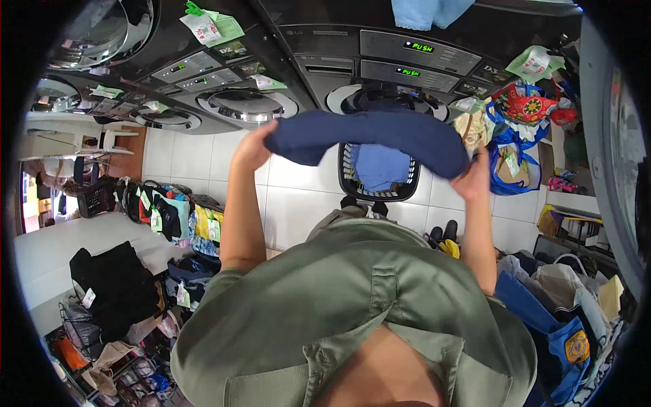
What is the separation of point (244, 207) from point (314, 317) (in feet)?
0.85

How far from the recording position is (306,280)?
211mm

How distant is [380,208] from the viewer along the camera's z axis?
4.065 ft

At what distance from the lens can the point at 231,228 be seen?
1.134 ft

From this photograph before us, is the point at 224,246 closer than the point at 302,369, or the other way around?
the point at 302,369

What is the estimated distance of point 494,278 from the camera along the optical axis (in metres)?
0.29

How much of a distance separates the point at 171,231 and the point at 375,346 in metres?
1.40

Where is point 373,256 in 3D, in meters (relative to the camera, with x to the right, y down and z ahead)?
(0.047, 0.055, 0.242)

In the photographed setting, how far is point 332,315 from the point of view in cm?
18.4

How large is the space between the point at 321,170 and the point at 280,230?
1.789ft

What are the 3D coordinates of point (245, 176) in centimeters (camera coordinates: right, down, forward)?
(-16.3, -6.2, 36.1)

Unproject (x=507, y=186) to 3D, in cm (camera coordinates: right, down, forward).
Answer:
(108.7, -14.6, 96.7)

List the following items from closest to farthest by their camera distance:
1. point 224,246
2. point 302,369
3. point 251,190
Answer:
point 302,369
point 224,246
point 251,190

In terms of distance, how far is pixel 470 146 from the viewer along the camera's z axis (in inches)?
35.96

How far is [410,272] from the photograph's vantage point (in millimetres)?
219

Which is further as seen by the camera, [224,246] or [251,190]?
[251,190]

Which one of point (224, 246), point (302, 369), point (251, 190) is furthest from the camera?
point (251, 190)

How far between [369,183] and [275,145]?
798mm

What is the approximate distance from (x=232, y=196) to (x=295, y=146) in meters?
0.15

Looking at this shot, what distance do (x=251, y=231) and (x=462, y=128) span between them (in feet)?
3.49

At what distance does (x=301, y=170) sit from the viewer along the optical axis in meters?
1.51

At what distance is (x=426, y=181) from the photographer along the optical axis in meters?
1.34
